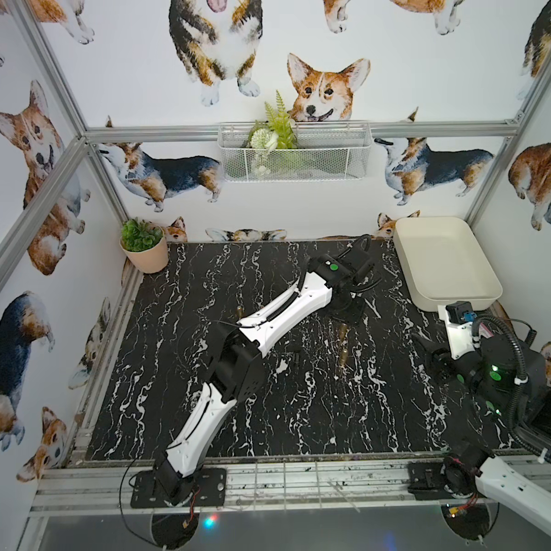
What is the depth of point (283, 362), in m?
0.95
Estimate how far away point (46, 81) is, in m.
0.81
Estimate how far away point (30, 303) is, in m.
0.74
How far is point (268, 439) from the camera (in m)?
0.82
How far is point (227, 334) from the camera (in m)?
0.55
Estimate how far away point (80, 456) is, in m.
0.81
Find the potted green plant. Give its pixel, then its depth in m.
(144, 241), 1.055 m
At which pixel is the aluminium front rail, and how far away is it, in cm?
(372, 487), 75.7 cm
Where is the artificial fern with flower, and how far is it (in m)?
(275, 133), 0.832 m
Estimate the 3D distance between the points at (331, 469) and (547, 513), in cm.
39.9
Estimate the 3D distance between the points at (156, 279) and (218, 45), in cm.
70.6
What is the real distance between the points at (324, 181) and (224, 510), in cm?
81.7
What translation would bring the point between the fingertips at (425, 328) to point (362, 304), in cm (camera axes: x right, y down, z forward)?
-9.6, -3.6, 12.2
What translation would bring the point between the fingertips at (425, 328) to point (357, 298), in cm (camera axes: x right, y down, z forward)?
-10.4, -4.9, 13.0
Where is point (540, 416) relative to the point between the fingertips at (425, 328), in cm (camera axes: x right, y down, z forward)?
6.8, 8.1, -21.1
